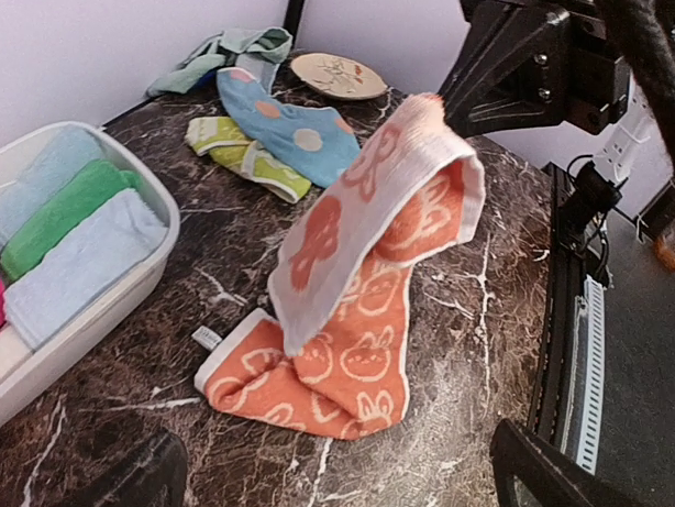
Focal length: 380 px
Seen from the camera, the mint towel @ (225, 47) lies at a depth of 57.5 centimeters.
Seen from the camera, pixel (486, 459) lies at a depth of 33.1 centimeters.
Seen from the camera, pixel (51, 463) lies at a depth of 22.5 centimeters.
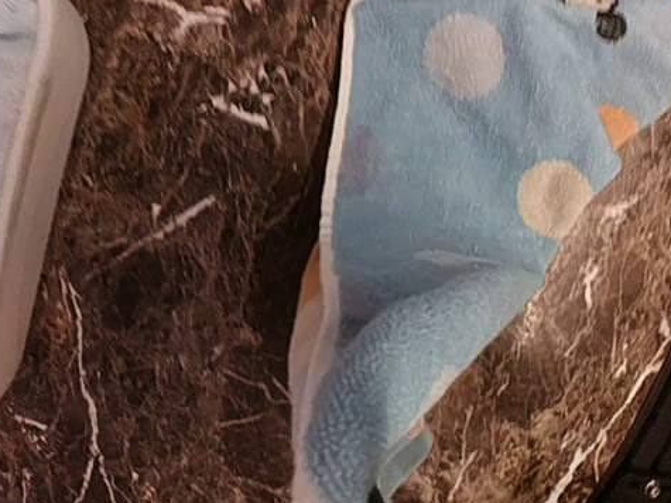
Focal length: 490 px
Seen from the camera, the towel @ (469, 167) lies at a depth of 25.7 centimeters.
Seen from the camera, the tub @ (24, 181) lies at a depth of 22.7 centimeters.
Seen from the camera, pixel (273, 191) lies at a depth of 28.2 centimeters.
